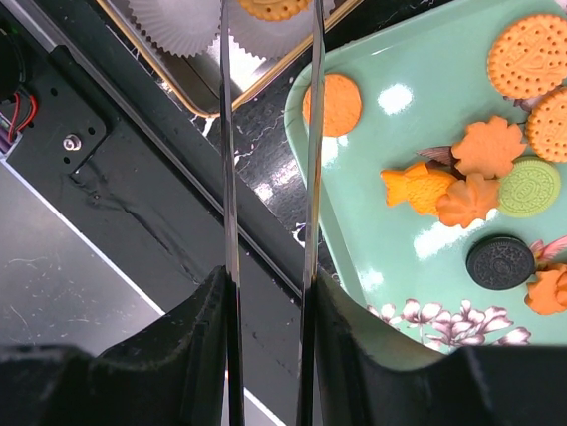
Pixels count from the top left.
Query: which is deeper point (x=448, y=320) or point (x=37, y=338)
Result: Measured from the camera, the farther of point (x=448, y=320) and point (x=37, y=338) is point (x=37, y=338).
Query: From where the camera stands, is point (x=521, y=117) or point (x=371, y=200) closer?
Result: Out of point (x=521, y=117) and point (x=371, y=200), closest to the camera is point (x=521, y=117).
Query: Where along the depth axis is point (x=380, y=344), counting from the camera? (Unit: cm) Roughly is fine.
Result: Along the camera's viewing axis, point (x=380, y=344) is 8cm out.
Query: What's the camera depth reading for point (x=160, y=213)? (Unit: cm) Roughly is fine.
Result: From the lens, point (x=160, y=213) is about 35cm away.
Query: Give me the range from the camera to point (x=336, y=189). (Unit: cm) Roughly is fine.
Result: Along the camera's viewing axis, point (x=336, y=189) is 31cm out.
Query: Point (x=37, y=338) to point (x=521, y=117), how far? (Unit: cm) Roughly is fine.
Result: Taking depth into account, point (x=37, y=338) and point (x=521, y=117) are 53cm apart.
